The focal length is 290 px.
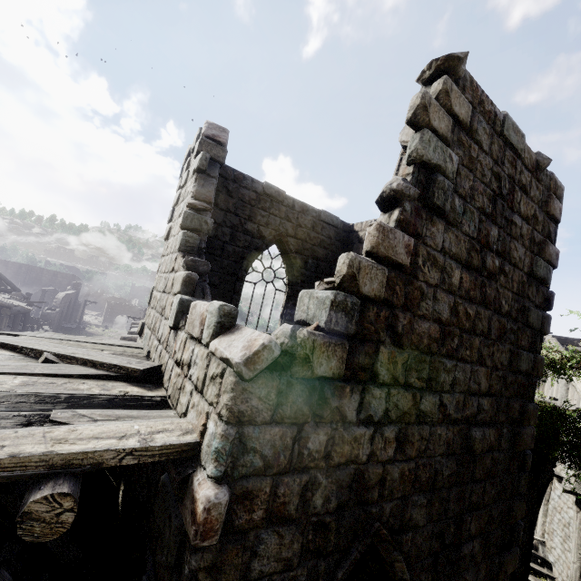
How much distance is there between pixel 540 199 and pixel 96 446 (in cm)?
714

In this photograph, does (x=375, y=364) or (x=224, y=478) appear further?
(x=375, y=364)

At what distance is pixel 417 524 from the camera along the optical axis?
3520 mm

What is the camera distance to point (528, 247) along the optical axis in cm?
495

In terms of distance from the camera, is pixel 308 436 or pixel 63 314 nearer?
pixel 308 436

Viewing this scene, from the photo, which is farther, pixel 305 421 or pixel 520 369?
pixel 520 369

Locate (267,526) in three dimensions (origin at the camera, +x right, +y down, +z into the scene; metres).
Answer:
(-0.19, 1.96, 2.41)

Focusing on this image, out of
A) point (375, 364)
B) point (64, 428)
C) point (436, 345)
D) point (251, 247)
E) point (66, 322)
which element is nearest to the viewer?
point (64, 428)

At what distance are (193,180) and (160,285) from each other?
7.72 feet

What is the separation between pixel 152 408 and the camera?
3305 mm

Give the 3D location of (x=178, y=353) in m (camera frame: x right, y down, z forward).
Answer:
(-1.45, 0.81, 3.75)

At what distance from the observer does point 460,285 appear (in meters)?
3.85

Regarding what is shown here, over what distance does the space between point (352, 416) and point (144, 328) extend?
18.5 feet

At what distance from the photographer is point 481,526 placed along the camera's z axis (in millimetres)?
4395

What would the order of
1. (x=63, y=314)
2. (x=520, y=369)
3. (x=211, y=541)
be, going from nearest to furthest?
1. (x=211, y=541)
2. (x=520, y=369)
3. (x=63, y=314)

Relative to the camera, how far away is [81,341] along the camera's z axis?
5.67 m

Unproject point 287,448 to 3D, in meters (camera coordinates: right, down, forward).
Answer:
(-0.03, 1.36, 2.49)

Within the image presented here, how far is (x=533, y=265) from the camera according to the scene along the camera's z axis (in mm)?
5066

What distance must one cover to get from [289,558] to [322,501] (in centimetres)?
52

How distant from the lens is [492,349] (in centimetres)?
438

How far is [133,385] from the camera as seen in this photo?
12.5 ft

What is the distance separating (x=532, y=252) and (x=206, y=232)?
590cm

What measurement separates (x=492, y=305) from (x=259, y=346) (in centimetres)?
386
